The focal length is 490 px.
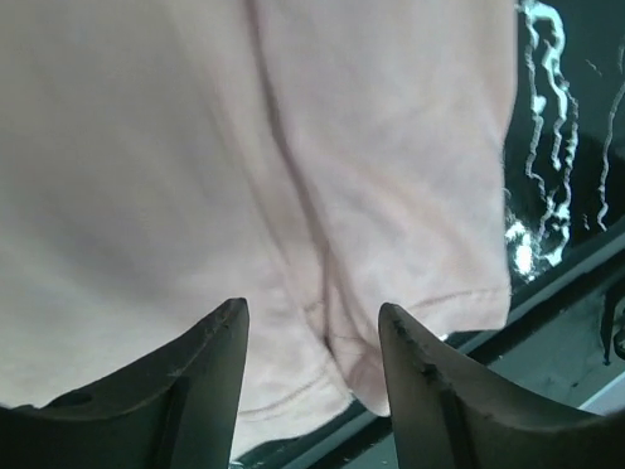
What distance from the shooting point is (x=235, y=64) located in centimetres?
13.7

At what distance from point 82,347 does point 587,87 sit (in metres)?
0.234

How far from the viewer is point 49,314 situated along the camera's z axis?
0.152 m

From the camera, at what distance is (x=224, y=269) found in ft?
0.541

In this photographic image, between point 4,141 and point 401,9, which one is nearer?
point 4,141

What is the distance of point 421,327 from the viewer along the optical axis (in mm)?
118

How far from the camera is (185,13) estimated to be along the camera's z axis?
127 millimetres

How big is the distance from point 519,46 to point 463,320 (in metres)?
0.125

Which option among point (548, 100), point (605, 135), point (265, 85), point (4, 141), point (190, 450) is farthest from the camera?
point (605, 135)

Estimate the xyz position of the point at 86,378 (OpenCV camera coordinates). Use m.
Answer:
(-0.077, 0.049, 0.166)

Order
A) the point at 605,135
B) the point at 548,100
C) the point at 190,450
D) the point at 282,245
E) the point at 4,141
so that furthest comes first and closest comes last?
the point at 605,135 → the point at 548,100 → the point at 282,245 → the point at 4,141 → the point at 190,450

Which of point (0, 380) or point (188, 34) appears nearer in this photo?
point (188, 34)

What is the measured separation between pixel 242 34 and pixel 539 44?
129 millimetres

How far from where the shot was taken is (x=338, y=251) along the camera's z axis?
0.582 feet

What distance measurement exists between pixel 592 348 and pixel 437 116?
24.8 centimetres

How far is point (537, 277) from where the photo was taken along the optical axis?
0.889ft

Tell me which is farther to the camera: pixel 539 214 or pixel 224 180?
pixel 539 214

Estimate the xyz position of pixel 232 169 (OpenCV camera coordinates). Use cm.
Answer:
(-2.4, -2.0, 15.1)

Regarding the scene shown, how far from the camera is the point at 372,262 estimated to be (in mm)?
187

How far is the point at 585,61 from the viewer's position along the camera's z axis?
0.213 m

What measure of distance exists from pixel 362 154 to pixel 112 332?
102mm

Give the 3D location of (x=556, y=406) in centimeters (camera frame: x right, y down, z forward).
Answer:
(3.6, 2.6, 7.2)

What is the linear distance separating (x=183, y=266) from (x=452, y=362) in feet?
0.311
